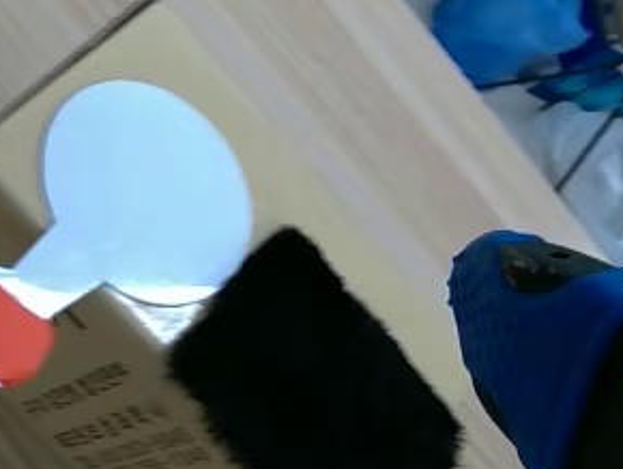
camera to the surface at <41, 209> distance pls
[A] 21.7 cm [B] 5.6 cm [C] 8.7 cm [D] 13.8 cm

[A]

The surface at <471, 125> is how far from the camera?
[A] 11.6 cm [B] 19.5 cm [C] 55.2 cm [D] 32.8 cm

[C]

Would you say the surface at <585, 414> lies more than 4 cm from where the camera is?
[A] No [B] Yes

[B]

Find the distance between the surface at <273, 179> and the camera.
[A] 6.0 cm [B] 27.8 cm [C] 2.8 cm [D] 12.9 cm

[B]

